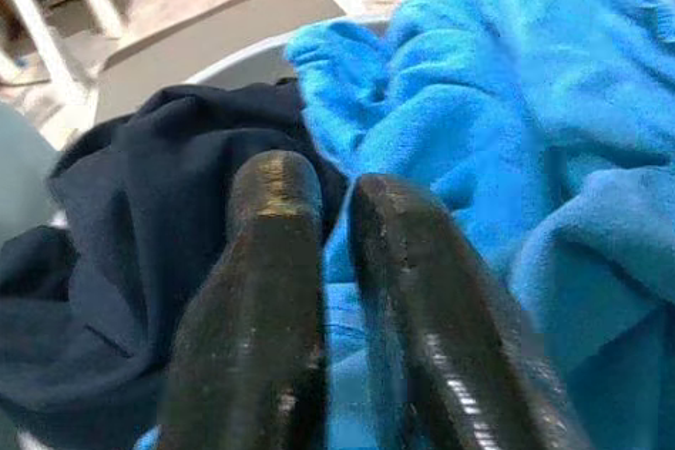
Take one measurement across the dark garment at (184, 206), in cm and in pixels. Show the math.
Physical size ≈ 16.9 cm
Endpoints: (9, 413), (289, 83)
Size in pixels = sqrt((289 - 9)^2 + (413 - 83)^2) = 433 px
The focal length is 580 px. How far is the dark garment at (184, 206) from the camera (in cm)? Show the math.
Distance = focal length * physical size / size in pixels = 580 * 16.9 / 433 = 22.6 cm
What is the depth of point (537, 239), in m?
0.116
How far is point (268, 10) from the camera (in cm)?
82.5
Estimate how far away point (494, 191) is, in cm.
15.9
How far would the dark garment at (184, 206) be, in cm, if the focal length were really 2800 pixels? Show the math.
Distance = focal length * physical size / size in pixels = 2800 * 16.9 / 433 = 109.3 cm
